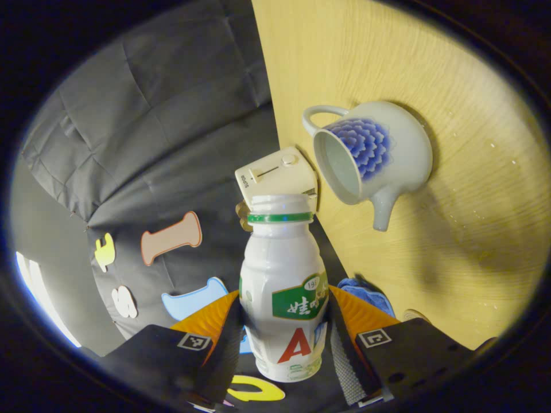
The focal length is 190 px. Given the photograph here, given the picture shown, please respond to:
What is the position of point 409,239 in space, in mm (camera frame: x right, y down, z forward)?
(157, 44, 174)

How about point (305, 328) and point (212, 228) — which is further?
point (212, 228)

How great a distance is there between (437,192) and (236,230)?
59.7cm

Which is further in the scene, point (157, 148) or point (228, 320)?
point (157, 148)

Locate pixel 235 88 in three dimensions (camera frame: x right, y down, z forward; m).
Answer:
(-0.170, -0.541, 0.594)

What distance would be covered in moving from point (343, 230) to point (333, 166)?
0.305 meters

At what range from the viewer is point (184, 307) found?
1.690ft

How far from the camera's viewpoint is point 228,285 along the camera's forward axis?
54.1cm

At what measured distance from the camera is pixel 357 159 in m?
0.096

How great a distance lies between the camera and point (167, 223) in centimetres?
68.6

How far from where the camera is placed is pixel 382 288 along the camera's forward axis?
11.85 inches

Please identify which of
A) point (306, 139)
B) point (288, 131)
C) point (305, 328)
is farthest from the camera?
point (288, 131)

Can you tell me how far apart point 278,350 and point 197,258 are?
1.928ft

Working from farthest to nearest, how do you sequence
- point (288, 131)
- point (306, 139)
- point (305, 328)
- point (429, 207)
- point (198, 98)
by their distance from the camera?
point (198, 98) > point (288, 131) > point (306, 139) > point (429, 207) > point (305, 328)

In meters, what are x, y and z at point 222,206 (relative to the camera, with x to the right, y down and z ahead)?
(-0.201, 0.001, 0.682)

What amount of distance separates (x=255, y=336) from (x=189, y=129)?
0.821m

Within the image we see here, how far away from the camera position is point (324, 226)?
22.82 inches

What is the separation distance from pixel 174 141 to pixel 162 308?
798mm

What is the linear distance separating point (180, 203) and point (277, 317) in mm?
747

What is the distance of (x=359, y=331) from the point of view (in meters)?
0.068

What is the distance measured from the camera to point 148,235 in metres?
0.670

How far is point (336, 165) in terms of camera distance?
0.152m

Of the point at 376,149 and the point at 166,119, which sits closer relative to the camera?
the point at 376,149
